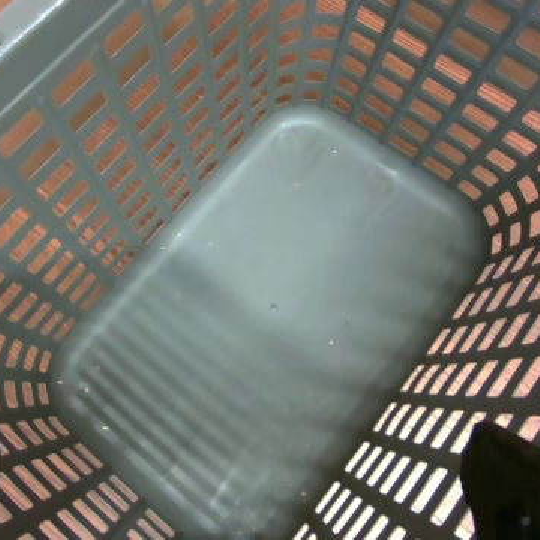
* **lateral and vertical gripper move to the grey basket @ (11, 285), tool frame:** 0.125 meters left, 0.062 meters down
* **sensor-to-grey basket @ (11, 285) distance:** 0.288 meters
